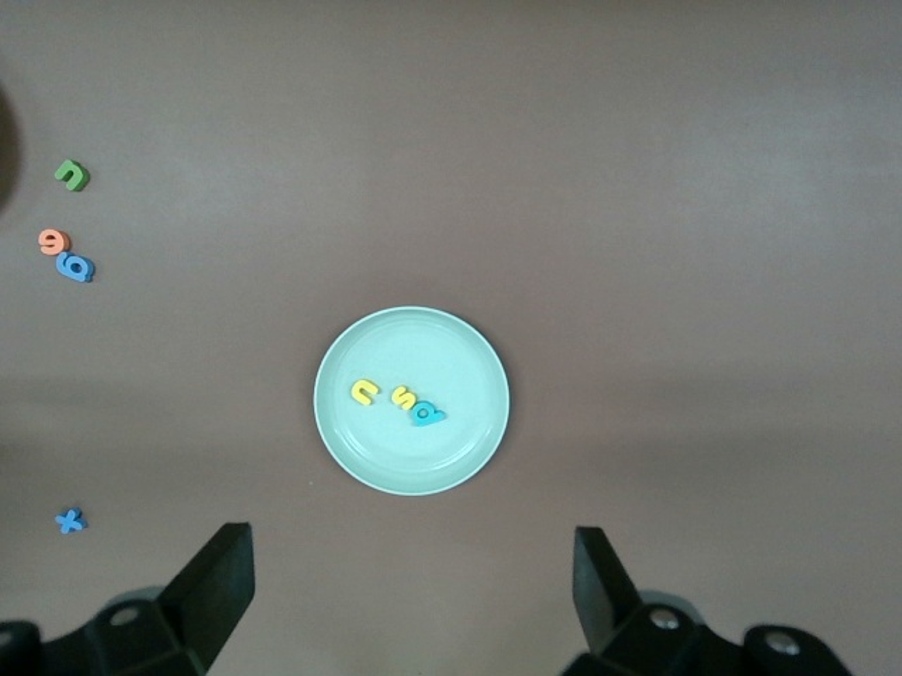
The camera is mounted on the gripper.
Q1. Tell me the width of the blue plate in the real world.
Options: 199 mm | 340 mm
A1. 199 mm

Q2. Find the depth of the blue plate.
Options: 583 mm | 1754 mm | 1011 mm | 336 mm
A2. 583 mm

